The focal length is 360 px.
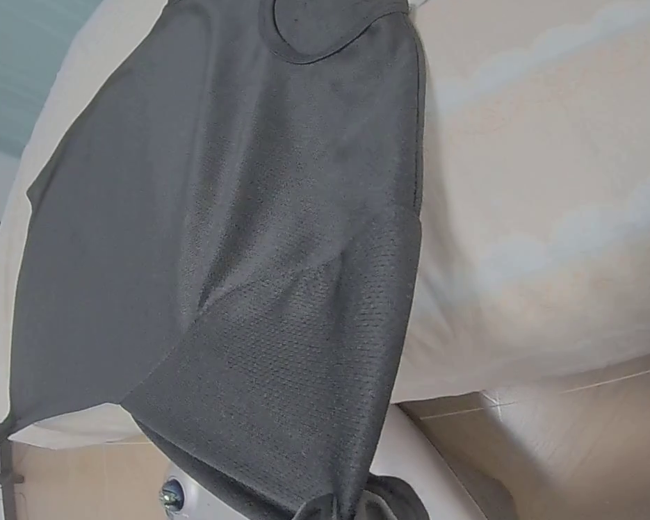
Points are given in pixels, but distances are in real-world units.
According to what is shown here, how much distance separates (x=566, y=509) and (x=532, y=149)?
480 mm

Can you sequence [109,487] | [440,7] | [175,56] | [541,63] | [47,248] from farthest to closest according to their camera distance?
[109,487]
[47,248]
[175,56]
[440,7]
[541,63]

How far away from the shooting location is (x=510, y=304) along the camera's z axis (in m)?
0.124

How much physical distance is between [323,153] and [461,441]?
45.5 centimetres

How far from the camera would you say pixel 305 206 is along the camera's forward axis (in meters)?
0.163

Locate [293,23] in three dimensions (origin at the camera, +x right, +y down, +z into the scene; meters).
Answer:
(-0.021, -0.152, 0.213)

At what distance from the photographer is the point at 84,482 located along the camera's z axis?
1.038 m

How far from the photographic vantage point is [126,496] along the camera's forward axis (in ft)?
2.854

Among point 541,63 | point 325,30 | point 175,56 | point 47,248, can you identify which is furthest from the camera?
point 47,248

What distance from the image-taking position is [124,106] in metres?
0.339

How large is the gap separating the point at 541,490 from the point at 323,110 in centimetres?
50.3

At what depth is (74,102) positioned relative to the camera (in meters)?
0.632

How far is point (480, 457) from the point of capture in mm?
425

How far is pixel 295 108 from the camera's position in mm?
186

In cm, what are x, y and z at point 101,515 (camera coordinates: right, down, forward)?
(-78.8, 85.1, 92.6)

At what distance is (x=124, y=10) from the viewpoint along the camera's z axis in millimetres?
683

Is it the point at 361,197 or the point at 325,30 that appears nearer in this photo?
the point at 361,197

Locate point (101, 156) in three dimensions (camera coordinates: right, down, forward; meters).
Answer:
(-0.232, -0.114, 0.339)

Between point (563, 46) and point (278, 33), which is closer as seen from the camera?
point (563, 46)

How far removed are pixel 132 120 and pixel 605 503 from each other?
0.692 m

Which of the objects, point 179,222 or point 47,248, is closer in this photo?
point 179,222

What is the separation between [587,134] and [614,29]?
57mm

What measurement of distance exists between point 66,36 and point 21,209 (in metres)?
1.386
